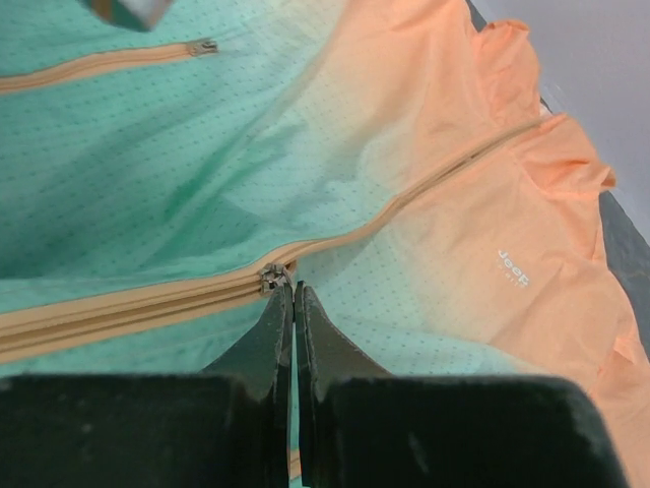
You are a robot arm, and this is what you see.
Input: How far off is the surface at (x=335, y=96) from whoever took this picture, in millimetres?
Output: 341 millimetres.
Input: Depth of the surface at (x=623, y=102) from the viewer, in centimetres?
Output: 56.8 centimetres.
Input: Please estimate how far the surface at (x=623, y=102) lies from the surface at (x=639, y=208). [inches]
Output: 5.9 inches.
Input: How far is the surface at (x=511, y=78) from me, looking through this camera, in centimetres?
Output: 49.6 centimetres.
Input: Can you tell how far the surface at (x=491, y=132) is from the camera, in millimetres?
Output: 450 millimetres.
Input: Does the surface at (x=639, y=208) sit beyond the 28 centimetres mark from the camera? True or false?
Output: True.
